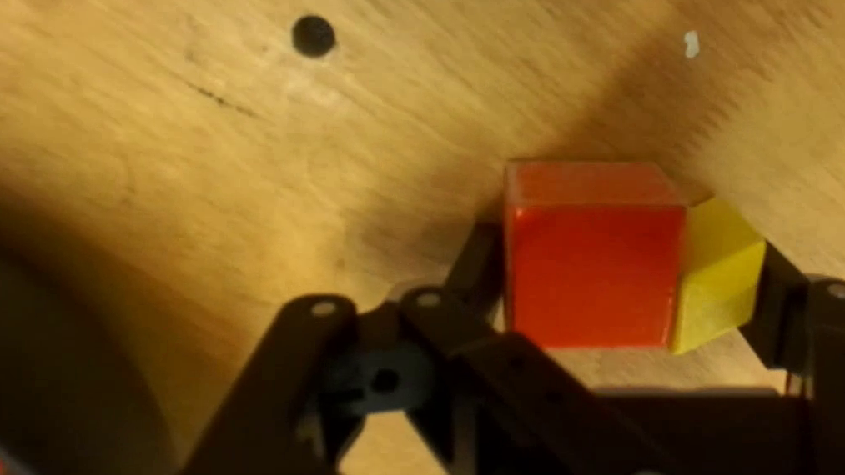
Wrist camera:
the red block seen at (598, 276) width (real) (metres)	0.037
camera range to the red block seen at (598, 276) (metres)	0.133
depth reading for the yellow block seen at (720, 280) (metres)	0.137
